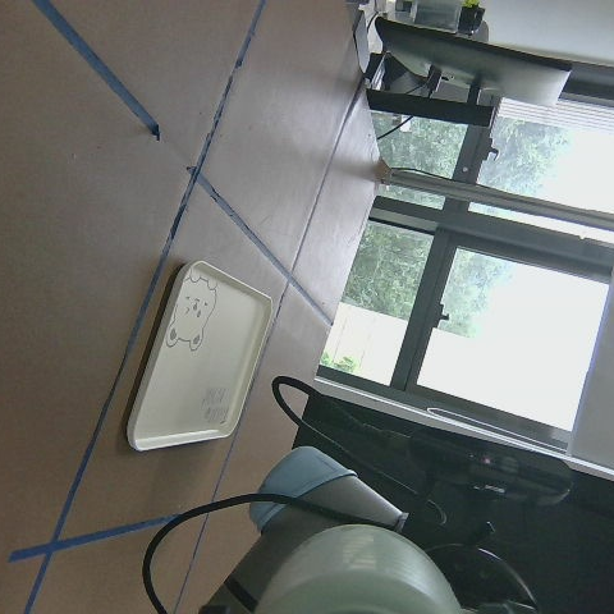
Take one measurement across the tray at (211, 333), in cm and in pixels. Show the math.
Actual size ≈ 22.4 cm
Edges: (175, 444), (229, 276)
Apparent size = √((229 - 175)² + (444 - 276)²) = 176 px
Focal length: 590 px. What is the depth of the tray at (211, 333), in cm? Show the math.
Distance from the camera = focal length · actual size / apparent size = 590 · 22.4 / 176 = 75.1 cm
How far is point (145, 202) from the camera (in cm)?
55.7
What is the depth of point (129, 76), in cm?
49.1
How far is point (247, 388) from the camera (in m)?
0.927
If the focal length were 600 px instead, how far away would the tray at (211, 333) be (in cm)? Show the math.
Distance from the camera = focal length · actual size / apparent size = 600 · 22.4 / 176 = 76.4 cm
